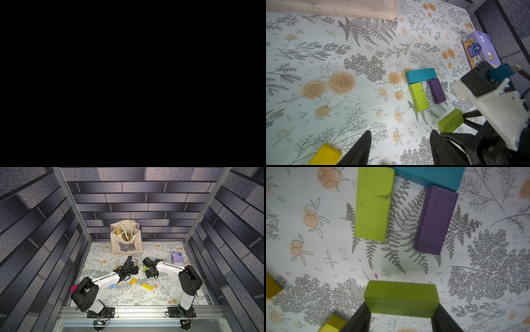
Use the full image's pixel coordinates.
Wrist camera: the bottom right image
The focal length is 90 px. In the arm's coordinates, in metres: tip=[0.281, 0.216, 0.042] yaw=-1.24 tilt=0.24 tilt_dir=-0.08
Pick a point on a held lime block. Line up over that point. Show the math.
Held lime block: at (401, 295)
Going straight down, the gripper lands at: (399, 302)
Error right in the image ≈ 0.000 m
Error up in the image ≈ 0.021 m
Image right, in the arm's axes = (cos(yaw), sin(yaw)) = (cos(-1.24), sin(-1.24)) = (0.325, -0.946)
Image up, in the arm's axes = (-sin(yaw), cos(yaw)) = (0.946, 0.325)
Move = error right × image right + error up × image up = 0.000 × (0.325, -0.946) + 0.021 × (0.946, 0.325) = (0.020, 0.007) m
New position = tip + move = (0.281, 0.216) + (0.020, 0.007) = (0.301, 0.223) m
Distance to move = √(0.020² + 0.007²) = 0.021 m
Lined up to begin with (within 0.02 m)? 0.021 ≥ 0.02, so no
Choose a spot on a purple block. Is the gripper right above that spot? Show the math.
Purple block: at (434, 219)
Going straight down, the gripper lands at: (399, 302)
Error right in the image ≈ 0.036 m
Error up in the image ≈ 0.077 m
Image right, in the arm's axes = (cos(yaw), sin(yaw)) = (cos(-1.24), sin(-1.24)) = (0.325, -0.946)
Image up, in the arm's axes = (-sin(yaw), cos(yaw)) = (0.946, 0.325)
Move = error right × image right + error up × image up = 0.036 × (0.325, -0.946) + 0.077 × (0.946, 0.325) = (0.085, -0.009) m
New position = tip + move = (0.281, 0.216) + (0.085, -0.009) = (0.366, 0.207) m
Distance to move = √(0.085² + (-0.009)²) = 0.085 m
Lined up (within 0.02 m)? 0.085 ≥ 0.02, so no
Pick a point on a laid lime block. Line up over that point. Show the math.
Laid lime block: at (374, 204)
Going straight down, the gripper lands at: (399, 302)
Error right in the image ≈ -0.022 m
Error up in the image ≈ 0.089 m
Image right, in the arm's axes = (cos(yaw), sin(yaw)) = (cos(-1.24), sin(-1.24)) = (0.325, -0.946)
Image up, in the arm's axes = (-sin(yaw), cos(yaw)) = (0.946, 0.325)
Move = error right × image right + error up × image up = -0.022 × (0.325, -0.946) + 0.089 × (0.946, 0.325) = (0.077, 0.050) m
New position = tip + move = (0.281, 0.216) + (0.077, 0.050) = (0.358, 0.266) m
Distance to move = √(0.077² + 0.050²) = 0.092 m
Lined up to begin with (within 0.02 m)? 0.092 ≥ 0.02, so no
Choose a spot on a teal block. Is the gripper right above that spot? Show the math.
Teal block: at (430, 175)
Going straight down, the gripper lands at: (399, 302)
Error right in the image ≈ 0.028 m
Error up in the image ≈ 0.113 m
Image right, in the arm's axes = (cos(yaw), sin(yaw)) = (cos(-1.24), sin(-1.24)) = (0.325, -0.946)
Image up, in the arm's axes = (-sin(yaw), cos(yaw)) = (0.946, 0.325)
Move = error right × image right + error up × image up = 0.028 × (0.325, -0.946) + 0.113 × (0.946, 0.325) = (0.116, 0.010) m
New position = tip + move = (0.281, 0.216) + (0.116, 0.010) = (0.397, 0.226) m
Distance to move = √(0.116² + 0.010²) = 0.116 m
Lined up (within 0.02 m)? 0.116 ≥ 0.02, so no
